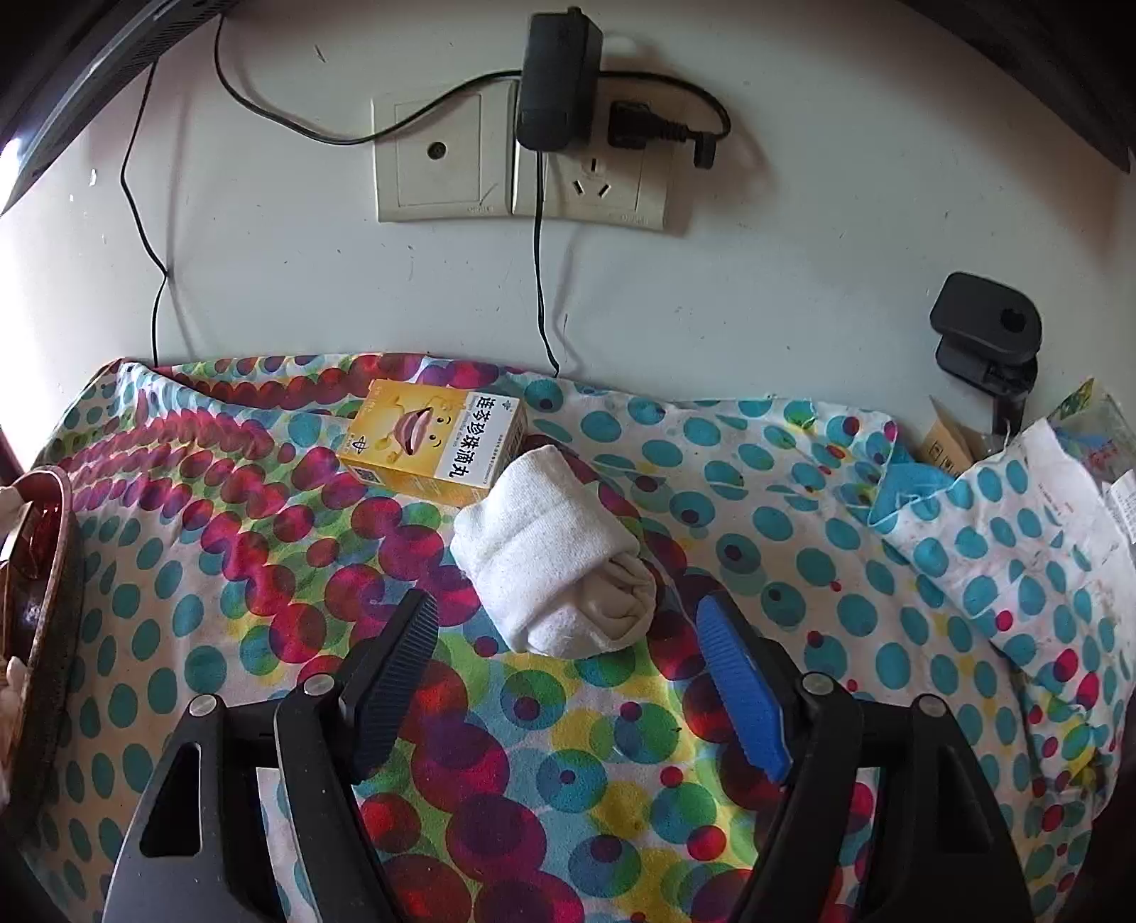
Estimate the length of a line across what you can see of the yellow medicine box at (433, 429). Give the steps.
Real size ≈ 5.6 cm
Edge pixels: (423, 498), (440, 387)
Apparent size = √((440 − 423)² + (498 − 387)²) = 112 px
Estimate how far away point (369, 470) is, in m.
0.202
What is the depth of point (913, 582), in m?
0.188
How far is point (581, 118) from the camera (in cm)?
13.5
